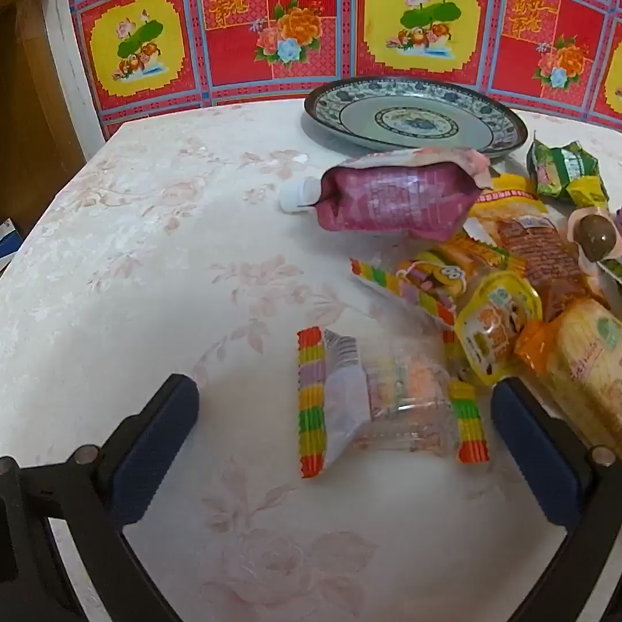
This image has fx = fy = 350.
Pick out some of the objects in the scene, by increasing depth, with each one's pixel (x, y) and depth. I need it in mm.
pink drink pouch: [428, 193], 114 mm
orange snack packet: [556, 275], 141 mm
brown round candy: [596, 235], 148 mm
green yellow snack packet: [570, 171], 173 mm
blue patterned plate: [376, 113], 269 mm

